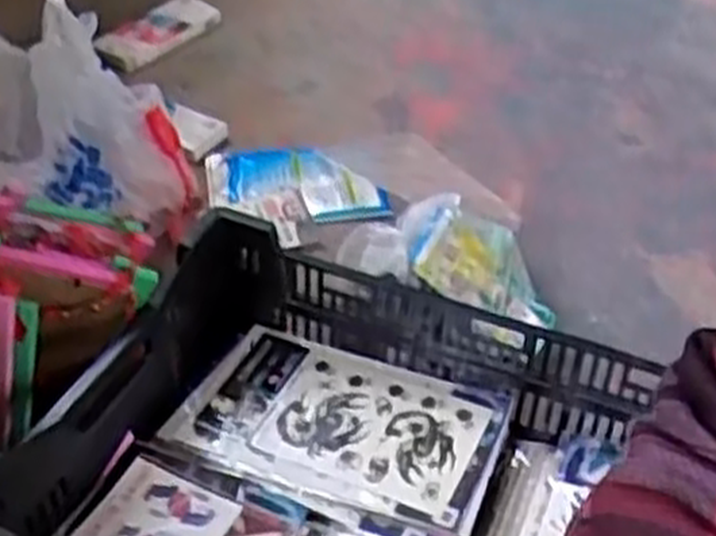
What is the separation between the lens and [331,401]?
3.287ft

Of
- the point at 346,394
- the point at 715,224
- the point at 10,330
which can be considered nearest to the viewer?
the point at 10,330

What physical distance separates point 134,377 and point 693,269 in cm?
74.6

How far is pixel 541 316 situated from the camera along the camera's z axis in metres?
1.11

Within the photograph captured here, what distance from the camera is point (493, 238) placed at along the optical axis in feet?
3.68

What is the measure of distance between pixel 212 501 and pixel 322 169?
610 mm

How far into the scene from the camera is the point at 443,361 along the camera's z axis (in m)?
1.02

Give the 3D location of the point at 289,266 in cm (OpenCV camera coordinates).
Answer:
(-6.8, -0.1, 104.6)

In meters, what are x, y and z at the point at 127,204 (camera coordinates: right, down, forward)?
(-0.284, -0.079, 1.300)

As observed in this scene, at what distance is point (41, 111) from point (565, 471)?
687mm

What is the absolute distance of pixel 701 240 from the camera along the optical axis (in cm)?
133.3

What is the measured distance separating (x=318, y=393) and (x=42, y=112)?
0.46m

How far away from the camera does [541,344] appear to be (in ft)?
3.20

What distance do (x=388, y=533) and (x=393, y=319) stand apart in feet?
0.75

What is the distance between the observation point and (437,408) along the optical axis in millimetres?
992

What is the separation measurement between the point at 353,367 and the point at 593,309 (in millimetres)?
331

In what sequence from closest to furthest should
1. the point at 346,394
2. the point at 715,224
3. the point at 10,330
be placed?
1. the point at 10,330
2. the point at 346,394
3. the point at 715,224

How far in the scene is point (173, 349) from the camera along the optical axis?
1.00 metres

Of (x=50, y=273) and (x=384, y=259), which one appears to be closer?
(x=50, y=273)

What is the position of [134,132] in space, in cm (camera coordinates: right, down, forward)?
(-27.5, -16.7, 129.6)

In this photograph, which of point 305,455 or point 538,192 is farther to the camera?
point 538,192

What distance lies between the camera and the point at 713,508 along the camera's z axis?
31.5cm
